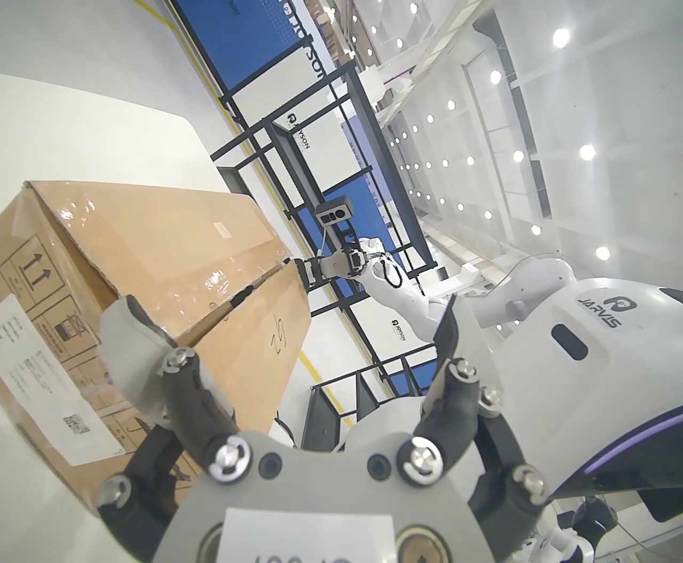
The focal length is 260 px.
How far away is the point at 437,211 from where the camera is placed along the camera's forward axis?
6331 mm

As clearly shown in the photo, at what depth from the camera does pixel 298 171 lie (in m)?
1.10

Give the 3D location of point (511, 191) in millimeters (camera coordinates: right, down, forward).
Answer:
(3567, -1829, 4766)

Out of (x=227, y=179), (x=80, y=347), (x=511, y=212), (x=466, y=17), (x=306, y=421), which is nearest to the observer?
(x=80, y=347)

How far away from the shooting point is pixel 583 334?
1.041ft

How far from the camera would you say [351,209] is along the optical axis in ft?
1.51

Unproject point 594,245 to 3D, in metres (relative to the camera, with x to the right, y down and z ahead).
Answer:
(4.331, -0.658, 3.863)

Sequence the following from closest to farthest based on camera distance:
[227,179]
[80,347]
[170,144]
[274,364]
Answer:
[80,347] → [274,364] → [170,144] → [227,179]

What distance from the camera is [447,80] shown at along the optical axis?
4.73 meters

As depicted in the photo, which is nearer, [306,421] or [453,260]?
[306,421]

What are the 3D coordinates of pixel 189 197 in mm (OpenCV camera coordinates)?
(-142, -92, 260)

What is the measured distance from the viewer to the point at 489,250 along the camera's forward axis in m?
5.60

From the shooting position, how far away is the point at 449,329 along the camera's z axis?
0.10 meters

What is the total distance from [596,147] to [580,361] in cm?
499.4

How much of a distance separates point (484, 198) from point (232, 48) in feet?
17.05

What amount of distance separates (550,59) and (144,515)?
559.7 cm

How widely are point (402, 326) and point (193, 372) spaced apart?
3.77 m

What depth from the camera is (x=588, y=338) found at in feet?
1.01

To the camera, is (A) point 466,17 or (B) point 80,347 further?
(A) point 466,17

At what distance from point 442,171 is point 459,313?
22.874 feet

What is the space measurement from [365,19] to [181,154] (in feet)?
19.48

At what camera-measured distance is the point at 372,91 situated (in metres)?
4.36

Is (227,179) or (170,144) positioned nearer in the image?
(170,144)
